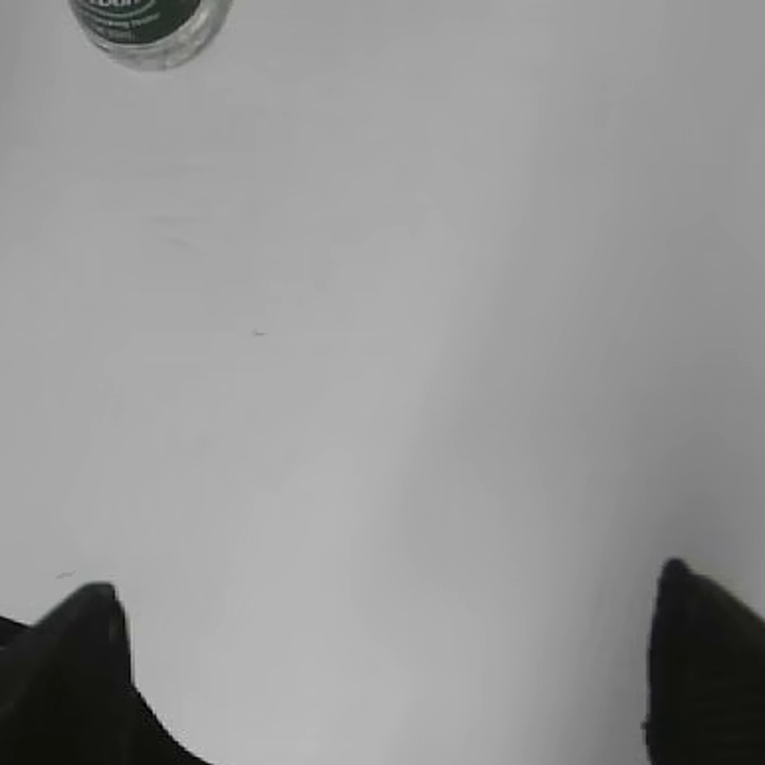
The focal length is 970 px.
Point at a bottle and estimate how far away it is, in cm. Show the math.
Location: (149, 30)
Edges: (86, 35), (215, 35)
Span in the image = 215 - 86 = 129 px
Actual span ≈ 5.6 cm
Depth = focal length × actual span / span in the image = 970 × 5.6 / 129 = 42.1 cm
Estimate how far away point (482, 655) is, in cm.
38.1
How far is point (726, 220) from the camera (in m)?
0.413
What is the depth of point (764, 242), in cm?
41.1
